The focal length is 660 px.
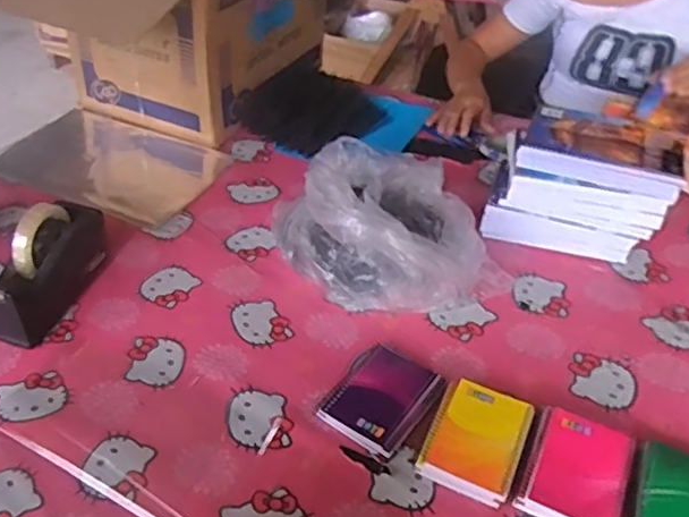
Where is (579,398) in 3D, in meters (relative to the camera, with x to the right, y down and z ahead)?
(0.270, 0.169, 0.837)

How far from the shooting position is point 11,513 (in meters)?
0.62

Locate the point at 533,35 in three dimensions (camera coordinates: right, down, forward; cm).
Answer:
(38.0, -46.2, 153.0)

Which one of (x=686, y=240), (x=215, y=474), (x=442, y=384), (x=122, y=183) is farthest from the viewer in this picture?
(x=122, y=183)

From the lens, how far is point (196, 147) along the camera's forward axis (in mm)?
1272

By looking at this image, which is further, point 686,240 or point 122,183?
point 122,183

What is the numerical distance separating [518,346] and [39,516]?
610 mm

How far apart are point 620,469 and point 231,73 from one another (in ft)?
2.94

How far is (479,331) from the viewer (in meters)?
0.91

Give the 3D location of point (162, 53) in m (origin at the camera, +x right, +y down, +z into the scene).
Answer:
(-0.325, -0.359, 1.162)

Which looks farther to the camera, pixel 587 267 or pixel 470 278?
pixel 587 267

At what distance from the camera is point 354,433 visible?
73.8 cm

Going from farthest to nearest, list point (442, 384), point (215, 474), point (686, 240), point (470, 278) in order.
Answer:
point (686, 240)
point (470, 278)
point (442, 384)
point (215, 474)

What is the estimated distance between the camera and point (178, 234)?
3.343 feet

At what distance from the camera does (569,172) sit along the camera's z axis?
39.56 inches

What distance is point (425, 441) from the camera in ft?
2.39

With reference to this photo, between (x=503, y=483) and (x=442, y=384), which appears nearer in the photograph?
(x=503, y=483)

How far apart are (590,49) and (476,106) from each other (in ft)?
0.98

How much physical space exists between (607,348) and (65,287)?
0.70 metres

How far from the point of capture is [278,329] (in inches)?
34.29

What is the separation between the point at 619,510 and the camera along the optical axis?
2.259ft

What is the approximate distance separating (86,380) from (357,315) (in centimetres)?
36.5

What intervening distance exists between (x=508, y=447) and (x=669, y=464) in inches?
6.27
